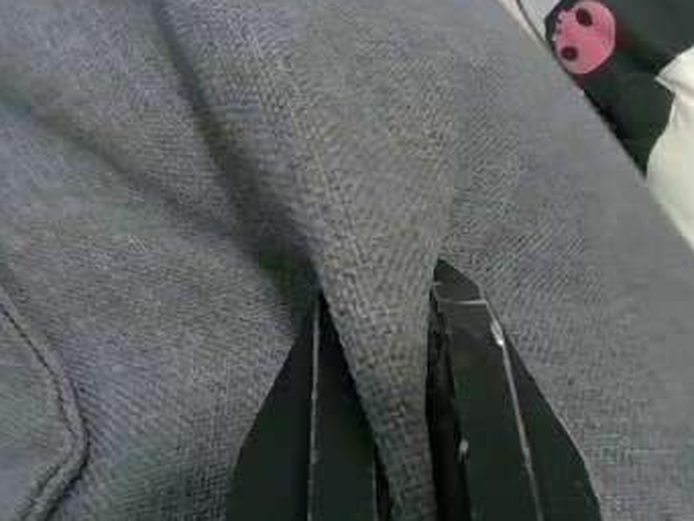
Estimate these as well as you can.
i need the depth for the point at (562, 351)
Measure in centimetres. Just the number.
12.5
which is nearer, the point at (581, 507) or the point at (190, 100)
point at (581, 507)
Distance between the point at (190, 100) and the point at (581, 507) please
Measure in centimetres. Just the number.
8.0
Find the depth of the point at (196, 491). Measure in centimetres. Just the number.
10.3
So how far is the point at (562, 351) from the point at (7, 342)? Measure in centimetres. Just the number.
8.0
Please report the distance between the lens and the point at (7, 342). Measure in centimetres. Just the number.
12.1
Could you check if the point at (202, 214) is closer to the camera than 6 centimetres?
No.
